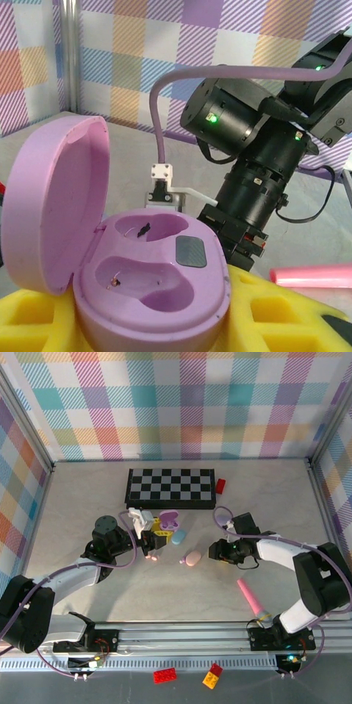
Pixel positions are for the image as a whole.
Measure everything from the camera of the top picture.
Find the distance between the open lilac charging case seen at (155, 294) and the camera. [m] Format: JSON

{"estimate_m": 0.071}

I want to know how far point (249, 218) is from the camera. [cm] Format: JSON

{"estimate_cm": 27.8}

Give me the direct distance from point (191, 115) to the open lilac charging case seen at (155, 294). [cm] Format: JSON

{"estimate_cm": 21.7}

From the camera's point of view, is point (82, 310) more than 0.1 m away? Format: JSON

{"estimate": false}

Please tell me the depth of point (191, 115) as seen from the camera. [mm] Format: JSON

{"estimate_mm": 269}

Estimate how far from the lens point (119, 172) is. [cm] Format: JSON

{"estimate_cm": 54.1}

